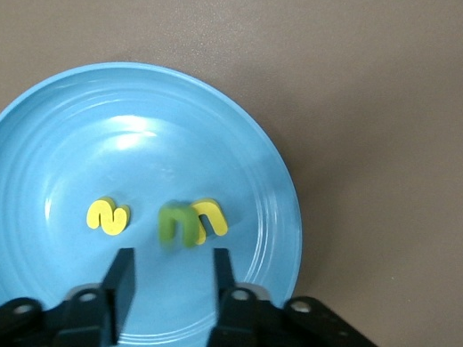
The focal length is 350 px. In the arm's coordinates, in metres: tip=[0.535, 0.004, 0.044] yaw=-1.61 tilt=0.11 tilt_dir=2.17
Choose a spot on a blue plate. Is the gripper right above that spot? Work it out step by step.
Blue plate: at (141, 135)
Spot straight below the gripper: (182, 233)
Gap right in the picture: about -0.025 m
Gap up in the picture: about 0.056 m
Picture right, in the arm's axes = (cos(yaw), sin(yaw)) = (cos(-1.61), sin(-1.61)) = (-0.039, -0.999)
Picture up, in the arm's axes = (-sin(yaw), cos(yaw)) = (0.999, -0.039)
Move = gap right * picture right + gap up * picture up = -0.025 * (-0.039, -0.999) + 0.056 * (0.999, -0.039) = (0.057, 0.023) m
Target = tip + move = (0.535, 0.004) + (0.057, 0.023) = (0.592, 0.027) m
Distance to move = sqrt(0.057^2 + 0.023^2) = 0.061 m
Lined up (within 0.02 m)? 0.061 >= 0.02, so no
